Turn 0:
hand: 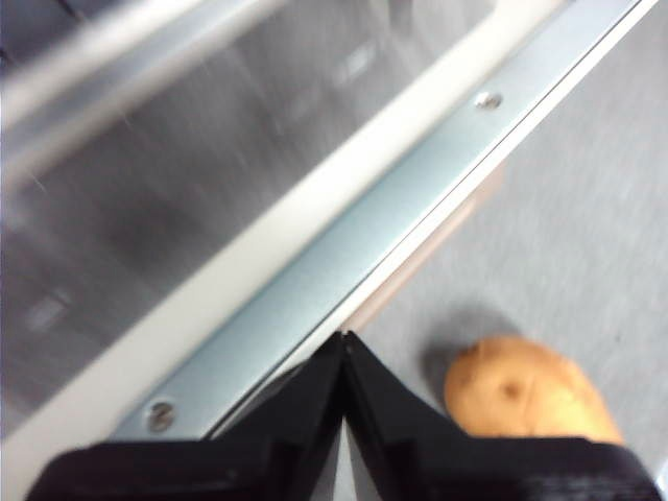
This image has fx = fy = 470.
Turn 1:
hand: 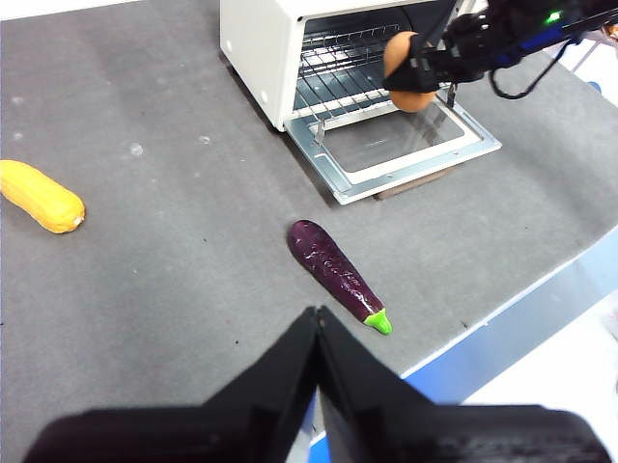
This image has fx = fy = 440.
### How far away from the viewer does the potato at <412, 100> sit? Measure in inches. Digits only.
22.4

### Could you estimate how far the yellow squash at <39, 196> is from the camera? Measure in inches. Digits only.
18.9

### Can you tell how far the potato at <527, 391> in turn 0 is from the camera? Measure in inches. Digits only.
7.9

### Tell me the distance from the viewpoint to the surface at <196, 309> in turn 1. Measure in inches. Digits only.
18.8

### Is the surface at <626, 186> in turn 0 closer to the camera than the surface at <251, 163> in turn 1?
yep

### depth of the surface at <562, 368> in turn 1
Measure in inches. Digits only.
20.1

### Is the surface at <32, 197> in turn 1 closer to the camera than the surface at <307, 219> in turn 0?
nope

